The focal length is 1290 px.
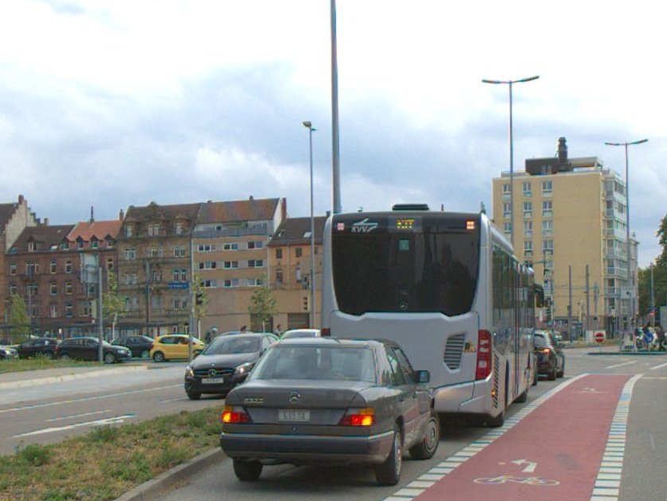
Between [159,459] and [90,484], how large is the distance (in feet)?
8.61

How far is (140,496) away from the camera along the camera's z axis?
11.0 m

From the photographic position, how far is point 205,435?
59.9 feet

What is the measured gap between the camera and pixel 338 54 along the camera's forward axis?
29.3 meters

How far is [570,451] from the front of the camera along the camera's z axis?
54.9 feet

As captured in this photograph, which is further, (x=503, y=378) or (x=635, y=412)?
(x=635, y=412)

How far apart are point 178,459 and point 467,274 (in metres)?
6.07

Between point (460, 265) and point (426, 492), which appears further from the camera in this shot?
point (460, 265)

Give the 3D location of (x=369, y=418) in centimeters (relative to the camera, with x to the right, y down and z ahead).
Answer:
(33, 148, 1189)

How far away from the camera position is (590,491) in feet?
41.1

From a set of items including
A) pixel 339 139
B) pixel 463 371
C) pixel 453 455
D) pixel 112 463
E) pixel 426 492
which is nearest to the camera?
pixel 426 492

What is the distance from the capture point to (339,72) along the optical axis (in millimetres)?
29261

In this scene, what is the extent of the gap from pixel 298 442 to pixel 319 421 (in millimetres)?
277

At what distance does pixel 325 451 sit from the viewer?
1206 centimetres

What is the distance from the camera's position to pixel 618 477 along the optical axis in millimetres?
13731

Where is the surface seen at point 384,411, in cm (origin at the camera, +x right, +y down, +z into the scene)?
(49, 147, 1233)

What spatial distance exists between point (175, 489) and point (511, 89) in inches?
1949

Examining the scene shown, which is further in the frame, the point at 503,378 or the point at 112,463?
the point at 503,378

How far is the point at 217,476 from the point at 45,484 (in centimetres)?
211

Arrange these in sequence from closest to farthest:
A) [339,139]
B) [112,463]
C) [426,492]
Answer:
[426,492], [112,463], [339,139]

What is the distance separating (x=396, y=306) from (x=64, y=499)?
8.68 metres

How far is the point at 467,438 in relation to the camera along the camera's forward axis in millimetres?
18843

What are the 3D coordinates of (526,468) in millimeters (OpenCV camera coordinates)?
(2205, 2369, 14604)
